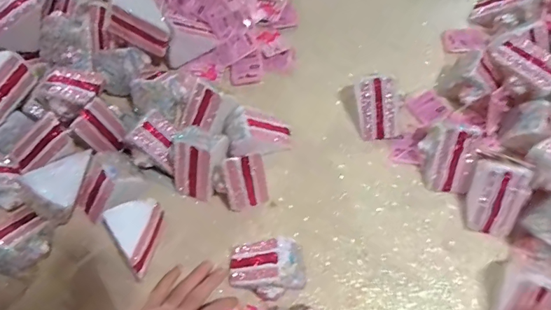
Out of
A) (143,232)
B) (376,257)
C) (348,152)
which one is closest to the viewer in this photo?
(143,232)

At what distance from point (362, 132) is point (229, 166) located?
0.20 metres

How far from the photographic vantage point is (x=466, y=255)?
1.659 ft

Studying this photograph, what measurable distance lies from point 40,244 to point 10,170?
0.10 metres

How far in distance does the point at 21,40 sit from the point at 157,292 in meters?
0.38

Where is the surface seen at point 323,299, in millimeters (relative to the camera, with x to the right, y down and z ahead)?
(57, 173, 493)

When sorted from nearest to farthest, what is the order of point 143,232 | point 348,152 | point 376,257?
1. point 143,232
2. point 376,257
3. point 348,152

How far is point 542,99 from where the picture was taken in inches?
20.95

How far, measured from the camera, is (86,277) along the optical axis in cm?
50.4

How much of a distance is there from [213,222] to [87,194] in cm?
16.2

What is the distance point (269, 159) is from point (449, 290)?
27.4 cm

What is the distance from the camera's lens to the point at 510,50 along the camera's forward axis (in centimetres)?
54.4

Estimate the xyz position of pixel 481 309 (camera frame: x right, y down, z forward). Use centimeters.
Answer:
(23.5, 17.6, 47.1)

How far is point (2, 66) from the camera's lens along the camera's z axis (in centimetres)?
50.7

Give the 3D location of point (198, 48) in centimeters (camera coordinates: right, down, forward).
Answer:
(-11.5, -15.9, 61.4)

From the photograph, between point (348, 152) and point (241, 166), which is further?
point (348, 152)

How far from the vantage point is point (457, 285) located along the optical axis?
1.610 feet

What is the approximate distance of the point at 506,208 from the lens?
496mm

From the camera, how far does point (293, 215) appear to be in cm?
54.0

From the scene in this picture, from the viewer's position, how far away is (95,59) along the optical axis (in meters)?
0.57

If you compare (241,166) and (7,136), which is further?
(7,136)

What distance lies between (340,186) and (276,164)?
0.09 metres

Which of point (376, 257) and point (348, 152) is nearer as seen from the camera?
point (376, 257)
